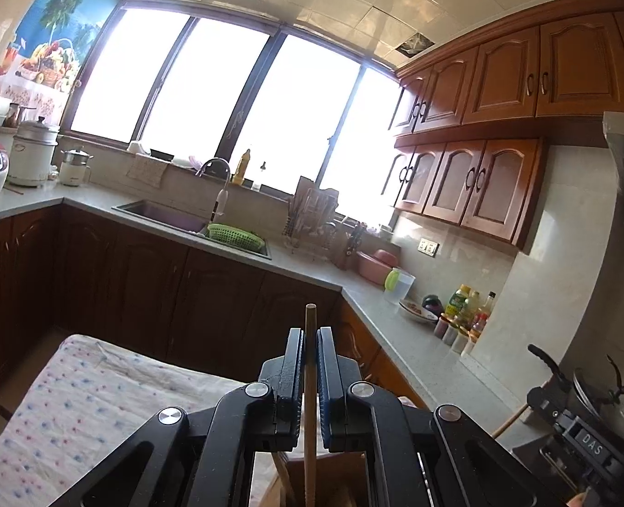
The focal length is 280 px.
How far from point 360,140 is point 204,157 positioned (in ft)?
3.532

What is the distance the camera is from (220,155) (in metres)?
1.699

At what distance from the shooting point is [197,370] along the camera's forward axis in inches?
49.35

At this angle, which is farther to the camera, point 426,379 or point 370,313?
point 370,313

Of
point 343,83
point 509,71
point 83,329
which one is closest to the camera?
point 509,71

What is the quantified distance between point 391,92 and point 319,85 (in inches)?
21.93

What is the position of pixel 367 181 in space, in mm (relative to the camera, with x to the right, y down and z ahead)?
(396, -518, 1966)

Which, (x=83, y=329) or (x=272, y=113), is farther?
(x=272, y=113)

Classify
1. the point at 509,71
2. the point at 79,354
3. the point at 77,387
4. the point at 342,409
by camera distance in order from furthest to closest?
1. the point at 509,71
2. the point at 79,354
3. the point at 77,387
4. the point at 342,409

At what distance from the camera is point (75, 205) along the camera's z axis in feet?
3.064

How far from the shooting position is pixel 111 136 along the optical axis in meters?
1.484

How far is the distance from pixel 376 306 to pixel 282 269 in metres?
0.438

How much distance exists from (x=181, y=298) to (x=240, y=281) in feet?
0.931

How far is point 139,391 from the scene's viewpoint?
355mm

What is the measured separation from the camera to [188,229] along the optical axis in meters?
1.387

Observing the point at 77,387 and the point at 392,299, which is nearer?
the point at 77,387

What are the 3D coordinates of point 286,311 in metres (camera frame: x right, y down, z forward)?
(-0.114, 0.265, 1.271)

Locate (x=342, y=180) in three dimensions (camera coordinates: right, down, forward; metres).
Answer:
(0.210, -0.514, 1.935)

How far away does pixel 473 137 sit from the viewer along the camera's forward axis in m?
1.043

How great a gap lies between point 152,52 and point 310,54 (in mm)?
1147

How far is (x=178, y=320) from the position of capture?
1.173 m

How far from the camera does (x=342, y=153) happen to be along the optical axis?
1898 mm

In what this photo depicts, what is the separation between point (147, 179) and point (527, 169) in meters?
1.880
